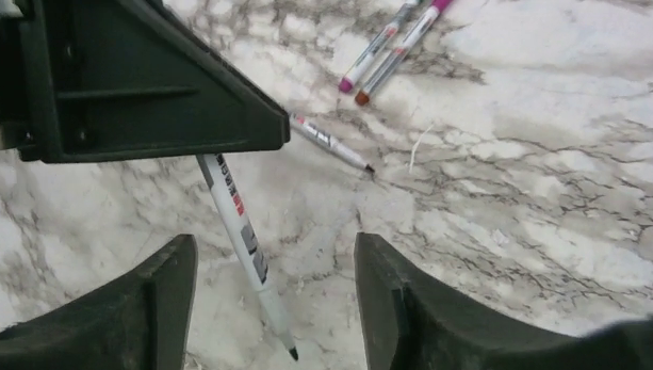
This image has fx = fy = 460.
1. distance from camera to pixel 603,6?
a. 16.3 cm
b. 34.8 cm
b. 34.8 cm
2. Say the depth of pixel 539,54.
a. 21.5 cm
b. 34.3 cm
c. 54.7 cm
b. 34.3 cm
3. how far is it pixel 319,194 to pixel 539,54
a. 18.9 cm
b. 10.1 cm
a. 18.9 cm
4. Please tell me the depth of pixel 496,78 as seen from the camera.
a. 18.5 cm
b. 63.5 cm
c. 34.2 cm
c. 34.2 cm
